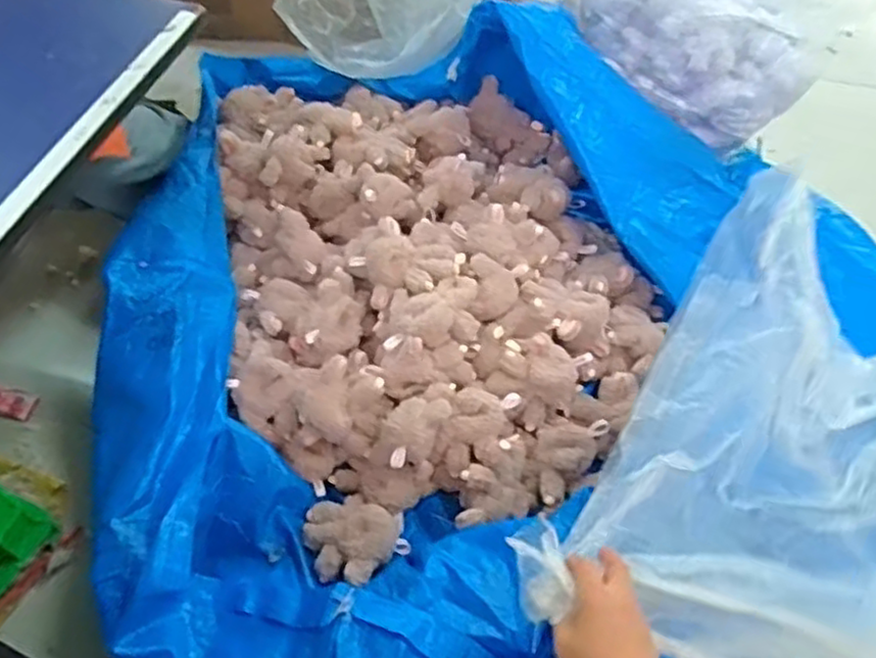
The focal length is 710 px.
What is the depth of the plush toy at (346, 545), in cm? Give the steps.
Edges: (302, 536), (400, 536)
Actual size: about 12.3 cm
Size in the image = 400 - 302 = 98 px
Distance from the camera = focal length * actual size / size in the image = 710 * 12.3 / 98 = 89.1 cm
